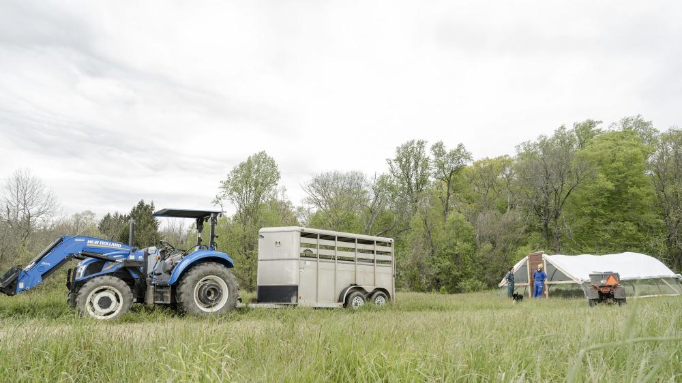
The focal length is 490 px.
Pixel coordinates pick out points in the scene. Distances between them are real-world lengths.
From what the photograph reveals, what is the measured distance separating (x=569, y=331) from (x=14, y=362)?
554cm

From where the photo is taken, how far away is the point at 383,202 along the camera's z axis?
43594 millimetres

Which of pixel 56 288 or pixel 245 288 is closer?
pixel 56 288

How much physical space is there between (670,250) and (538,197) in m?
9.47

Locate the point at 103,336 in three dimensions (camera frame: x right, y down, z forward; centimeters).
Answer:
(-242, 147, 500)

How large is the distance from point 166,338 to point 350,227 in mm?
38691

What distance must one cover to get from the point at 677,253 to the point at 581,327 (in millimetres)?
35952

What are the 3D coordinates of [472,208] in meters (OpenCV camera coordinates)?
(11.41, 1.45, 42.75)

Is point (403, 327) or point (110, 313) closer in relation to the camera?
point (403, 327)

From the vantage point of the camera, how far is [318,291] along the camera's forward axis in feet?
43.8

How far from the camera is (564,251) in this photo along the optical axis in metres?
38.2

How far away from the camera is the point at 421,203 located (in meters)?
41.5

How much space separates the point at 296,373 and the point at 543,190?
37812 mm

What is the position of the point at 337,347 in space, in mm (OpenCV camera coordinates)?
(-28, 1441, 4527)

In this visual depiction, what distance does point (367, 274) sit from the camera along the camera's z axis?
49.0 ft

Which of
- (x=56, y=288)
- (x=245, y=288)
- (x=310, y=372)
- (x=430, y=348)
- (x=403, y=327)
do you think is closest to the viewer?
(x=310, y=372)

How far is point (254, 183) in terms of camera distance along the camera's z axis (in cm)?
3228

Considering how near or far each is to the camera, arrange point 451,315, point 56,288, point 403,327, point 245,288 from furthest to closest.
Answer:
1. point 245,288
2. point 56,288
3. point 451,315
4. point 403,327

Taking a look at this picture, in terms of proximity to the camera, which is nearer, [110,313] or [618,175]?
[110,313]

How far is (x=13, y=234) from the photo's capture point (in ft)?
91.3

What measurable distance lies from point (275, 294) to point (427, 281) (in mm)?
26374

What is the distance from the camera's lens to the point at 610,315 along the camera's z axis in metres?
8.31

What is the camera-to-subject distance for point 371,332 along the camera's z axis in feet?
17.9
